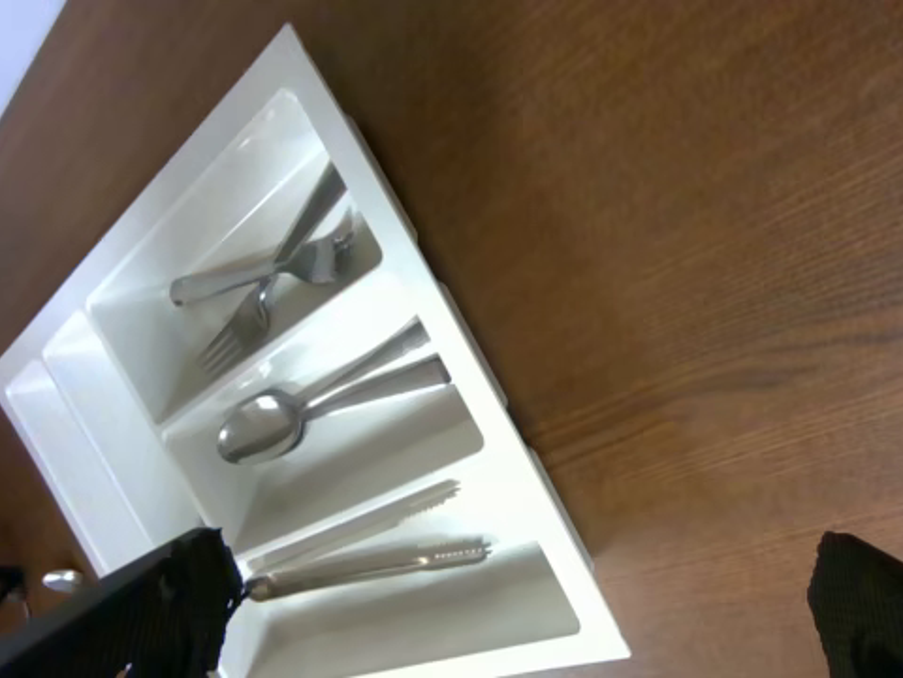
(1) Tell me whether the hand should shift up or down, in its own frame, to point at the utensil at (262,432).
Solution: down
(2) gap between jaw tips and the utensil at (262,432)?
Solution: 34.7 cm
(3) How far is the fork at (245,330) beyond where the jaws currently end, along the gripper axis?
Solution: 29.7 cm
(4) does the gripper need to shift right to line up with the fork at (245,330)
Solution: no
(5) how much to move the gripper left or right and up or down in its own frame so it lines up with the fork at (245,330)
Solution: left 18.3 cm, down 9.3 cm
